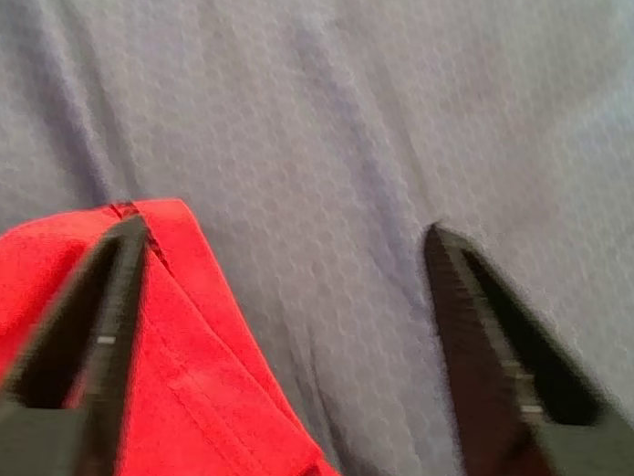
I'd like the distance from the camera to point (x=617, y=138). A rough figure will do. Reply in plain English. From where the picture was taken, point (x=617, y=138) is about 28cm away.
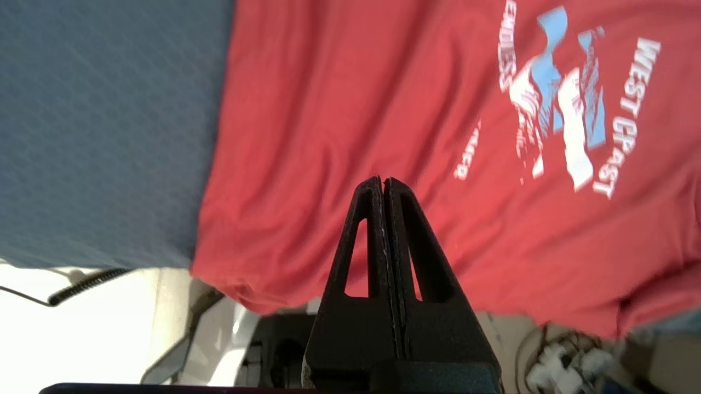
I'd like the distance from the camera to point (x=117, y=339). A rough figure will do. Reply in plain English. From where the picture was taken, point (x=117, y=339) is about 75cm away.
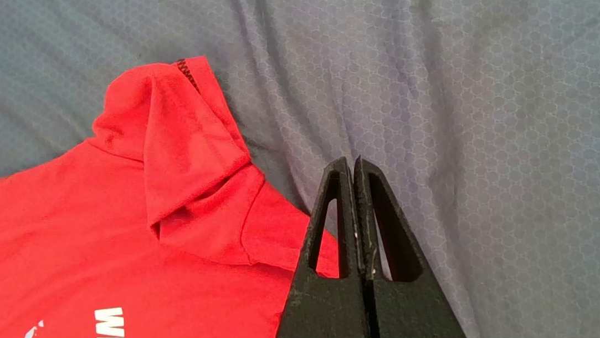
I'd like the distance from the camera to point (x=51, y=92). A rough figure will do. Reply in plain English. From where the picture was taken, point (x=51, y=92) is about 32cm away.
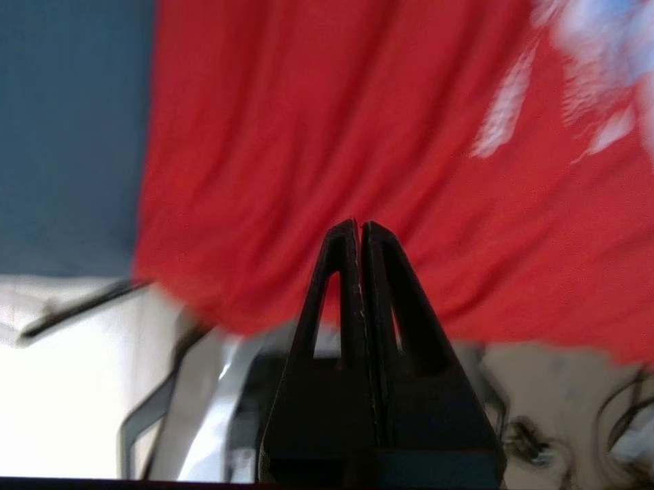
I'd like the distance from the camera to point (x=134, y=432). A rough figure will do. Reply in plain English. From where the picture was taken, point (x=134, y=432) is about 59cm away.
